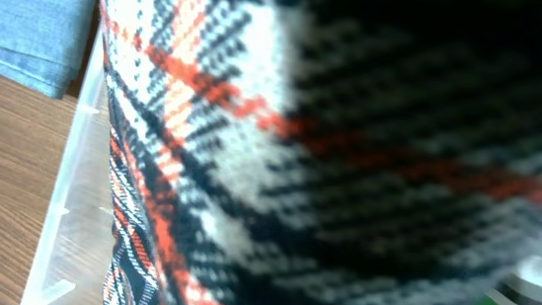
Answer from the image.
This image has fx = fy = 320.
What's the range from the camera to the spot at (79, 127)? 14.2 cm
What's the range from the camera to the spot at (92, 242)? 17.4 cm
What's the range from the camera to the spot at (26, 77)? 25.4 cm
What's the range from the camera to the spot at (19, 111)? 29.8 cm
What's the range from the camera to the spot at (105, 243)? 18.3 cm
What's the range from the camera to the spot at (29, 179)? 30.1 cm
